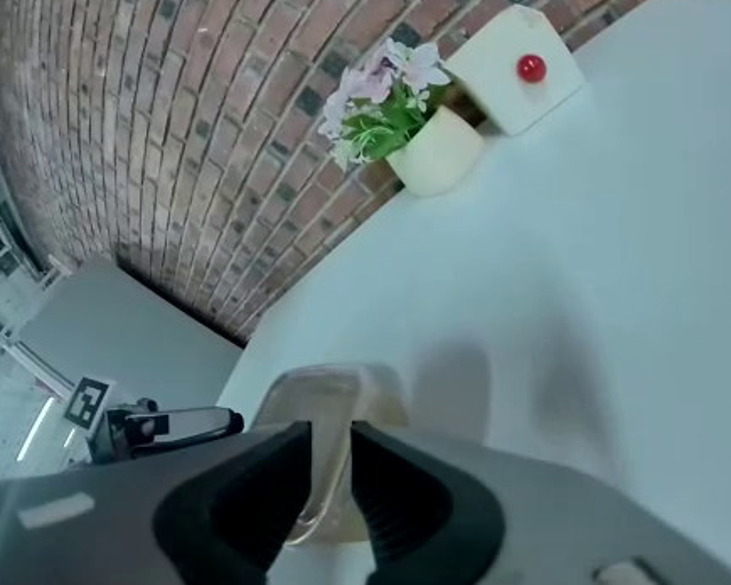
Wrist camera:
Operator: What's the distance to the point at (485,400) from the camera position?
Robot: 0.139 metres.
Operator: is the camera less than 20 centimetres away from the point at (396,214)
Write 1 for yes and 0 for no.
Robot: 0
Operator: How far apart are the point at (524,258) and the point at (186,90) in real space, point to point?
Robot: 0.629 metres.
